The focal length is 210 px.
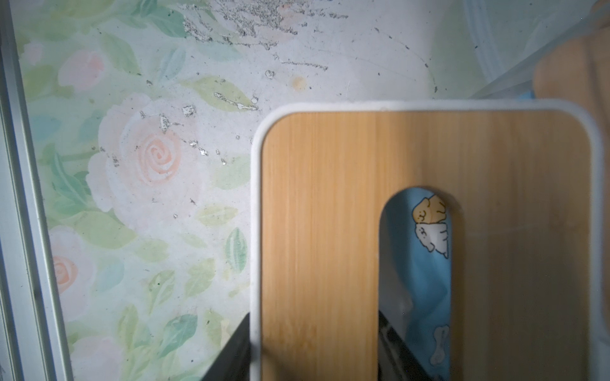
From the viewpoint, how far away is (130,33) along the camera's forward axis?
0.196 m

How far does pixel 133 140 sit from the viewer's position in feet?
0.643

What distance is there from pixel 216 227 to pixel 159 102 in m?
0.119

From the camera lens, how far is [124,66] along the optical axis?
196mm

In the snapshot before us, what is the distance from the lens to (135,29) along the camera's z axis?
196mm

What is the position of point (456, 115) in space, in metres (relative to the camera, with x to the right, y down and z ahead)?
(0.052, -0.027, 0.075)

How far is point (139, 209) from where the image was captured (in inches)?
7.72

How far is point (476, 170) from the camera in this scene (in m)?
0.074

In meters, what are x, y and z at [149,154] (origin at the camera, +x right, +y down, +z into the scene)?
(-0.145, -0.036, 0.196)

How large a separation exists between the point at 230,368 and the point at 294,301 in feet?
0.083

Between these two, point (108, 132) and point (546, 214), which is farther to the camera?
point (108, 132)

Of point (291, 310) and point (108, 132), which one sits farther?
point (108, 132)

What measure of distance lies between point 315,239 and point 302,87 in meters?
0.163

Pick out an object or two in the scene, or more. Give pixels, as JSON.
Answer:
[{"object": "blue tissue paper pack", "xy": [426, 251]}]

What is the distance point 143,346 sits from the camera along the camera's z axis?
0.195 metres

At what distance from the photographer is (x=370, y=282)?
71mm

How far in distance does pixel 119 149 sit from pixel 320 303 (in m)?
0.229
